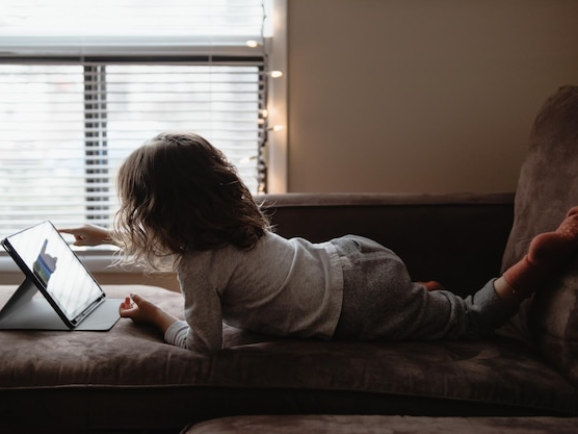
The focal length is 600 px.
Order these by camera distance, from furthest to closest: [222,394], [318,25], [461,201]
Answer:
[318,25] > [461,201] > [222,394]

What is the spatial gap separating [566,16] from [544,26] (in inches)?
3.6

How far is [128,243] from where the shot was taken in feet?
4.60

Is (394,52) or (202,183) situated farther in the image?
(394,52)

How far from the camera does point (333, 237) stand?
71.7 inches

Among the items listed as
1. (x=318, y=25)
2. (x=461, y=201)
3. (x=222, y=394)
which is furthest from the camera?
(x=318, y=25)

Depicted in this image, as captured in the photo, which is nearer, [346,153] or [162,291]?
[162,291]

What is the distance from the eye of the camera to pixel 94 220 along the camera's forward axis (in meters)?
2.46

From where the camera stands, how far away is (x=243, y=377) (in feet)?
4.12

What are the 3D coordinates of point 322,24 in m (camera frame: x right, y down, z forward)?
(0.13, -0.74, 2.31)

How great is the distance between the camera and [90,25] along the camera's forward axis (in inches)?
93.6

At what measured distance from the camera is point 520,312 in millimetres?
1492

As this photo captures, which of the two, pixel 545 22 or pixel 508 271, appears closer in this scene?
pixel 508 271

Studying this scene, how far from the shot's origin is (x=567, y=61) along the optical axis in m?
2.35

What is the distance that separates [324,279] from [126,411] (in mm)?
542

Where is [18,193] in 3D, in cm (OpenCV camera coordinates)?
(-112, -10, 245)

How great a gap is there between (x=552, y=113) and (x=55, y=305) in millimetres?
1399

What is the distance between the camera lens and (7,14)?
2371 mm

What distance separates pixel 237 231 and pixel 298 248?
0.20m

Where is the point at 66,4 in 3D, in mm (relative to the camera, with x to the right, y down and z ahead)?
(-889, -846, 2367)

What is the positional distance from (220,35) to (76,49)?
58 cm

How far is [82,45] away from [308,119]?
3.11 feet

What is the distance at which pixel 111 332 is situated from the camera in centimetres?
145
